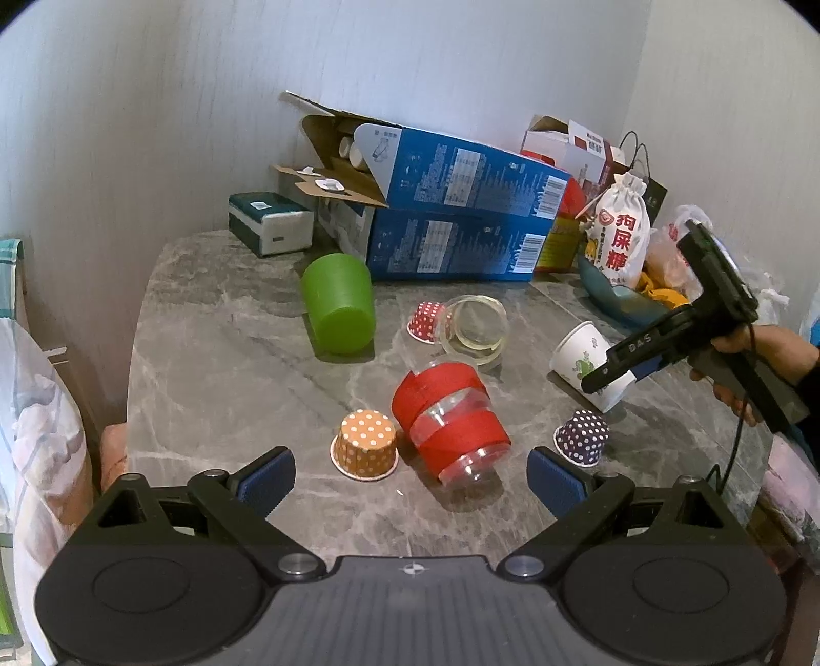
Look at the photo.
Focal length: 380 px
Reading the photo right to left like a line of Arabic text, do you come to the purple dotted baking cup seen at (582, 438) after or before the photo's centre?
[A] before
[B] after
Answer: [A]
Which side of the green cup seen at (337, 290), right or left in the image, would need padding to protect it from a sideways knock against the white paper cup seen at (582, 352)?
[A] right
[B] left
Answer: [A]
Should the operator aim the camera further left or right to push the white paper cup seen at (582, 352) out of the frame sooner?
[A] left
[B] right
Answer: [A]
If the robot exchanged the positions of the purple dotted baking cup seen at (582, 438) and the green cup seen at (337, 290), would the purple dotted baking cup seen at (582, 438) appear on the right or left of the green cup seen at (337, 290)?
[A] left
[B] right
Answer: [A]
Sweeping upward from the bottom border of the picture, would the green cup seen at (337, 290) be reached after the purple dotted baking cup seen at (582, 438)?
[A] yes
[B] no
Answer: [A]
